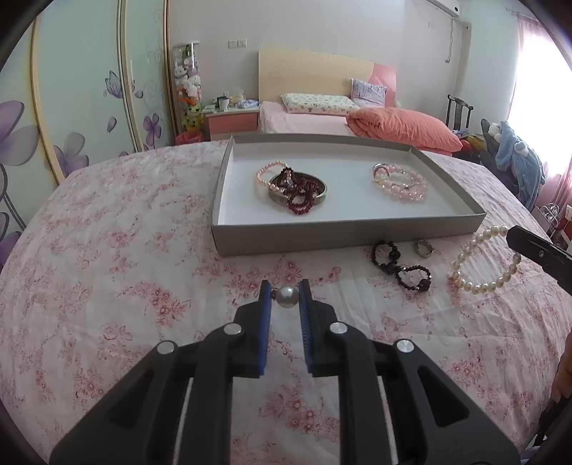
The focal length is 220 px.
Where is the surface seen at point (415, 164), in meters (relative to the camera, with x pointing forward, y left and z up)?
(0.331, -0.234, 0.125)

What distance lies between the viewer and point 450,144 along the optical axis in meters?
1.027

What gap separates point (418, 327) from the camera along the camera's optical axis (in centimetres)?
13.6

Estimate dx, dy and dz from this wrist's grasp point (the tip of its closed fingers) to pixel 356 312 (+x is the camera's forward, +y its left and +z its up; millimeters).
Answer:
(17, -53, -23)

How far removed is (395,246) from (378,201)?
3.14 inches

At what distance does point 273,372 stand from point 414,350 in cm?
9.1

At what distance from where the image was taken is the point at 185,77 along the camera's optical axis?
1412 millimetres

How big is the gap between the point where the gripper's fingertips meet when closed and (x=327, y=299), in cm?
4.3

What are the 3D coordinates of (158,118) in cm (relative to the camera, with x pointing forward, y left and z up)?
(145.3, 107.7, 97.5)

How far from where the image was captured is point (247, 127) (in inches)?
68.52

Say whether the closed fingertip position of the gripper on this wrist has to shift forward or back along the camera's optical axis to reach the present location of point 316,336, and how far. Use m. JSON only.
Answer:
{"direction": "back", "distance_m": 0.059}

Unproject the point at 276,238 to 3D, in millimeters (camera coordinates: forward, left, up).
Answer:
(171, 7, -4)

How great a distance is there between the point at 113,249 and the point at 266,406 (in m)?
0.205

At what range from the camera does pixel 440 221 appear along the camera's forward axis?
0.184 m

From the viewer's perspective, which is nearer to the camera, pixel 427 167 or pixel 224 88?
pixel 427 167

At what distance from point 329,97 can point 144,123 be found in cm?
159.6

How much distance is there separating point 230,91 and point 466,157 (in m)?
2.501

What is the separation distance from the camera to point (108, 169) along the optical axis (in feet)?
1.027

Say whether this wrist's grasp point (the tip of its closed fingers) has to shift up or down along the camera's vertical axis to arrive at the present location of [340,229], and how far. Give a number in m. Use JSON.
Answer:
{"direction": "up", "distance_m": 0.038}

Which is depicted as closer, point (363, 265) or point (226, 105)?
point (363, 265)

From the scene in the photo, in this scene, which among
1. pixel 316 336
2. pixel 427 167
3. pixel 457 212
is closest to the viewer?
pixel 316 336

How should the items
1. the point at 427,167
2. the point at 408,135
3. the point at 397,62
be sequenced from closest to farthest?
the point at 427,167
the point at 408,135
the point at 397,62

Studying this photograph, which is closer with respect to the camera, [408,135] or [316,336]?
[316,336]

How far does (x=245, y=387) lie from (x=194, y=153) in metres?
0.351

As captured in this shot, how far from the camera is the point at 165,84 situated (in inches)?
57.58

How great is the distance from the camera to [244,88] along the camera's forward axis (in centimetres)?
177.1

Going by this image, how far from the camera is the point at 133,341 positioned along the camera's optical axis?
11.7 centimetres
